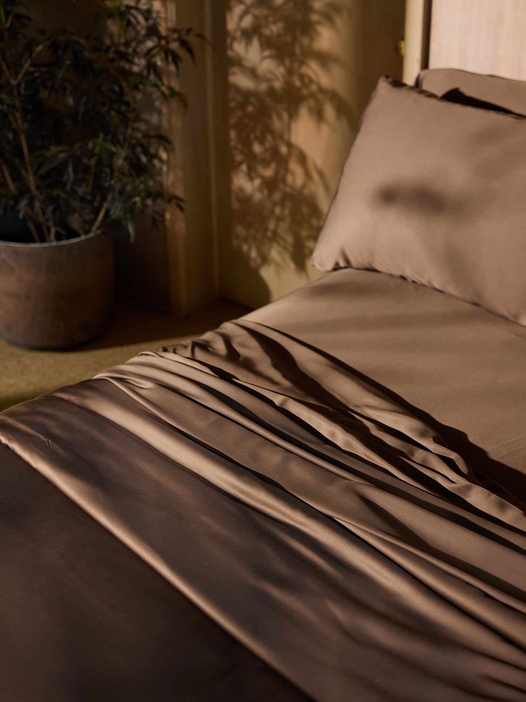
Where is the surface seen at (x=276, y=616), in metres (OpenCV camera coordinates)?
(0.02, 0.33, 0.82)

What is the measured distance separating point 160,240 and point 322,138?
32.5 inches

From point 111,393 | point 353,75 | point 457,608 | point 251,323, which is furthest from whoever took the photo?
point 353,75

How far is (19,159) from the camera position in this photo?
2477 millimetres

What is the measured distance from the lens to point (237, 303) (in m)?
2.92

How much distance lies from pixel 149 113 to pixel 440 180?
149 centimetres

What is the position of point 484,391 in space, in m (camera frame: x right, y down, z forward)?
(0.42, 0.08, 1.27)

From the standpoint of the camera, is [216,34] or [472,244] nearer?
[472,244]

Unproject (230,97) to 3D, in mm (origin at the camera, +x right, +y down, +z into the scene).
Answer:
(-124, -967, 2549)

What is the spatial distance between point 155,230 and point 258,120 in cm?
63

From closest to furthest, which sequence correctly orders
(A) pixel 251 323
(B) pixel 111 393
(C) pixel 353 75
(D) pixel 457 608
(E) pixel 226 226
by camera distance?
(D) pixel 457 608, (B) pixel 111 393, (A) pixel 251 323, (C) pixel 353 75, (E) pixel 226 226

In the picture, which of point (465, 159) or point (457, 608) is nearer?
point (457, 608)

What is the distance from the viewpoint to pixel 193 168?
2629mm

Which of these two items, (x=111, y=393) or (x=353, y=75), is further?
(x=353, y=75)

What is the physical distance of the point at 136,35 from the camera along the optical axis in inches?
89.0

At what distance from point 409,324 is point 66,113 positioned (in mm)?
1606

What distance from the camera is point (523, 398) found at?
4.09 ft

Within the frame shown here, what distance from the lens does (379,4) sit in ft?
6.81

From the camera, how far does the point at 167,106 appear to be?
2.51 m

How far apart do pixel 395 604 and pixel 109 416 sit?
61 cm

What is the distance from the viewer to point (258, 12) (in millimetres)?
2330

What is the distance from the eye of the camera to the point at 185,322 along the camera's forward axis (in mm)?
2777

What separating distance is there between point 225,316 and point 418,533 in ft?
6.46
